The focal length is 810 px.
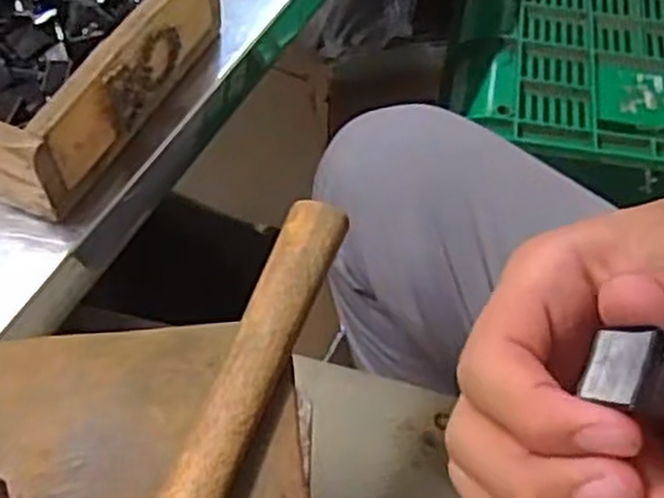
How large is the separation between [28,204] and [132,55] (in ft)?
0.325

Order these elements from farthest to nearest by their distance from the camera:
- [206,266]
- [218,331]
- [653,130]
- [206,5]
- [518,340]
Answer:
1. [206,266]
2. [653,130]
3. [206,5]
4. [218,331]
5. [518,340]

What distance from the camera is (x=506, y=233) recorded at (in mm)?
527

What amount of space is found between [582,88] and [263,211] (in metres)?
0.907

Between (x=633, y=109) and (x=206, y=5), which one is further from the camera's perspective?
(x=633, y=109)

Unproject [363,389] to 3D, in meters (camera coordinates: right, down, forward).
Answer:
(0.021, 0.089, 0.523)

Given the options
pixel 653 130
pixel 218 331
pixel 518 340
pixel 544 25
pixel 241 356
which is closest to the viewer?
pixel 518 340

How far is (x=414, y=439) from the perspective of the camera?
1.656ft

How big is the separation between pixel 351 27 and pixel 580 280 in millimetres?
1039

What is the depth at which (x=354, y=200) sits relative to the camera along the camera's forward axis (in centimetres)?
52.3

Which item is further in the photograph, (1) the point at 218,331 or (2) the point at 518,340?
(1) the point at 218,331

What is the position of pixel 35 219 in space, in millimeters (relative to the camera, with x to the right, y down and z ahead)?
(-164, -17, 448)

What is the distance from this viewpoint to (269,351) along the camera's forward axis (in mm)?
352

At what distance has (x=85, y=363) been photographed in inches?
14.42

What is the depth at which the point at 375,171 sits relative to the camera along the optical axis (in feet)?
1.736

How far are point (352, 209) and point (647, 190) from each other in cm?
45.4

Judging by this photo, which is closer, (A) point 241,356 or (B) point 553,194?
(A) point 241,356

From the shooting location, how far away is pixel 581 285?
22.9 centimetres

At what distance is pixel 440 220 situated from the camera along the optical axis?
0.527 m

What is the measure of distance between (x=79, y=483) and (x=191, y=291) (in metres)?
0.635

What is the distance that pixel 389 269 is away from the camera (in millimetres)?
519

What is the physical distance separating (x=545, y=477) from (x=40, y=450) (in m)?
0.231

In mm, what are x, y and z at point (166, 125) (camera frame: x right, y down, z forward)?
(-106, -80, 519)
